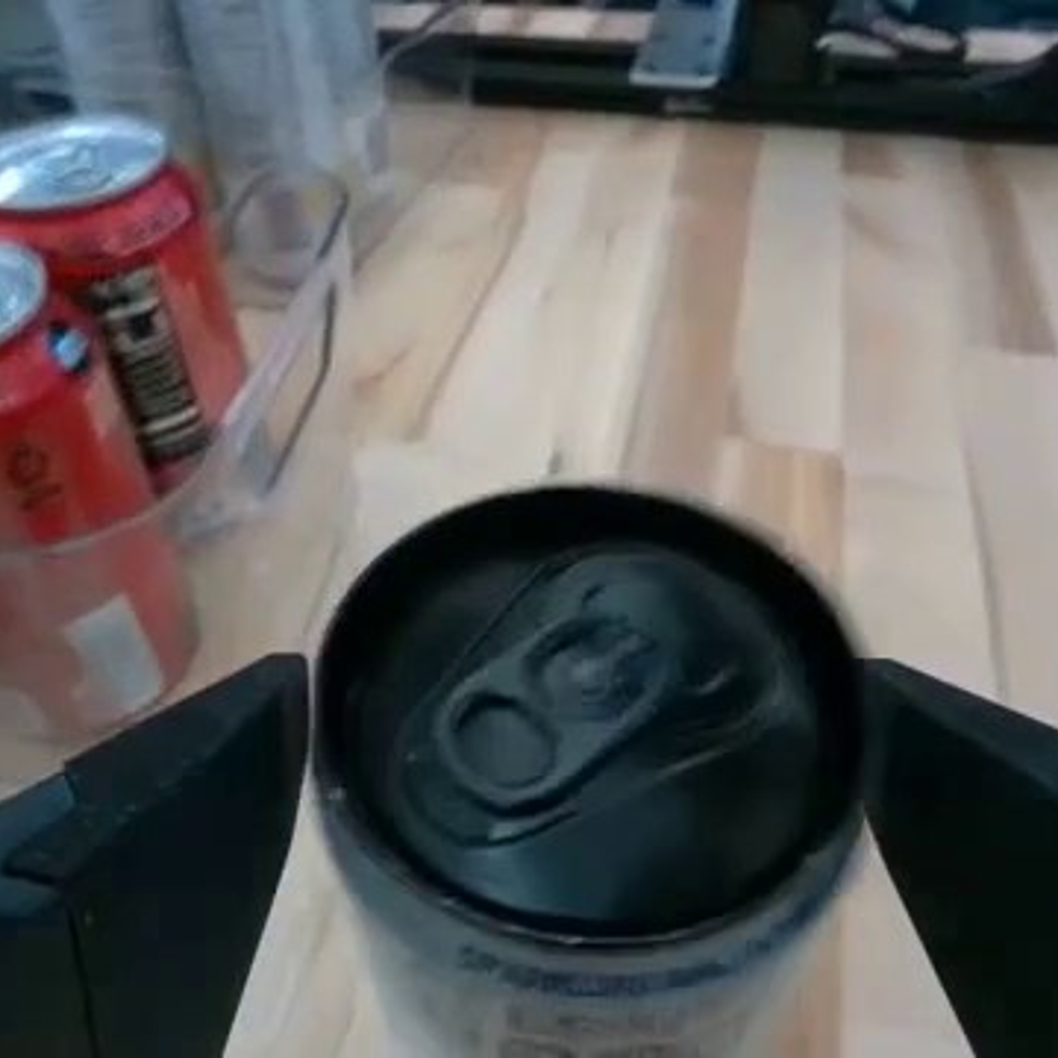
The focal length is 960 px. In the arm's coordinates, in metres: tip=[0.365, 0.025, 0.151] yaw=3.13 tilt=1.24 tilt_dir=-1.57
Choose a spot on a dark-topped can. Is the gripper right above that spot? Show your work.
Dark-topped can: pixel (583, 721)
Where the gripper would land: (584, 703)
Error right in the picture ≈ -0.001 m
Error up in the picture ≈ -0.010 m
Picture right, in the arm's axes = (cos(yaw), sin(yaw)) = (cos(3.13), sin(3.13)) = (-1.000, 0.012)
Picture up, in the arm's axes = (-sin(yaw), cos(yaw)) = (-0.012, -1.000)
Move = error right · picture right + error up · picture up = -0.001 · (-1.000, 0.012) + (-0.010) · (-0.012, -1.000) = (0.001, 0.010) m
New position = tip + move = (0.365, 0.025) + (0.001, 0.010) = (0.366, 0.035) m
Distance to move = √(0.001² + 0.010²) = 0.010 m
Lined up (within 0.02 m)? 0.010 < 0.02, so yes
